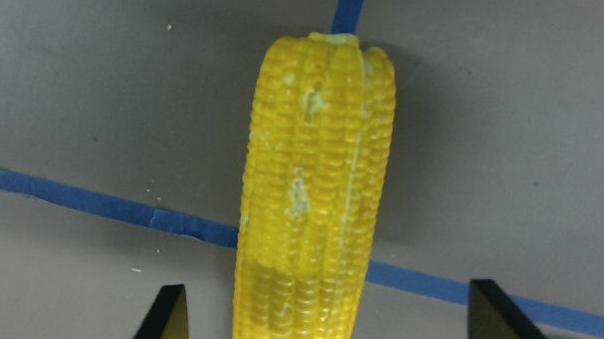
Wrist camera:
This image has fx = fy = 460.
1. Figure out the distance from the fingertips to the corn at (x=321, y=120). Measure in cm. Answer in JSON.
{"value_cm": 6.1}
